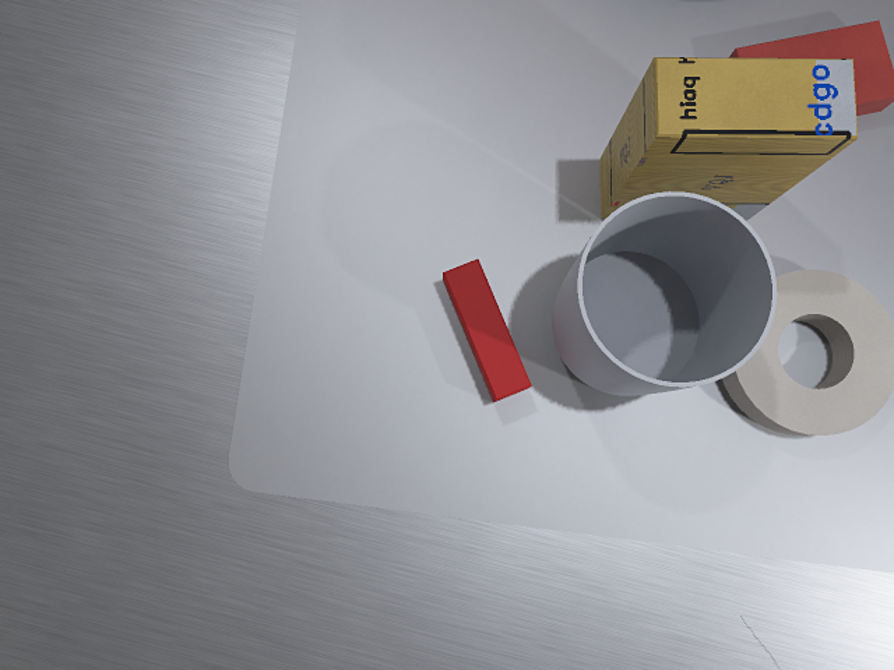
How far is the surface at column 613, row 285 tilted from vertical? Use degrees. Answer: 90°.
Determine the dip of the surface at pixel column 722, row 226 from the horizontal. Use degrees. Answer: 90°.
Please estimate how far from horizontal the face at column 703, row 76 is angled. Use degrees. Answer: 0°.
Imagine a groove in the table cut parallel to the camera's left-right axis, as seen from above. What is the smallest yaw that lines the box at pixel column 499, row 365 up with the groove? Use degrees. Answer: 68°.
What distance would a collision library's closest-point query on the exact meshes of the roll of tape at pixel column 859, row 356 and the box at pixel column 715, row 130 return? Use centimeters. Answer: 3 cm.
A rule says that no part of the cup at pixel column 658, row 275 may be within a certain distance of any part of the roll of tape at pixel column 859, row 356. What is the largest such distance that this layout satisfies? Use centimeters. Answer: 1 cm.
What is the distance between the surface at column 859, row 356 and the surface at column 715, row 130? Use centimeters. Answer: 13 cm.
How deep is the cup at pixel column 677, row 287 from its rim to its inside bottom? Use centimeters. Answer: 8 cm.
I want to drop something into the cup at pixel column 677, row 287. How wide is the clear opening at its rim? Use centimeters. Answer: 7 cm.
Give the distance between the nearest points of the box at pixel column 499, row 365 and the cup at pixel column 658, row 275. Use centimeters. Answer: 2 cm.
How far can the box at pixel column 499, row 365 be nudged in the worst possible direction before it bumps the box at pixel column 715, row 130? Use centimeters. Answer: 6 cm.
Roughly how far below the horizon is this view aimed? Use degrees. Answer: 82°.
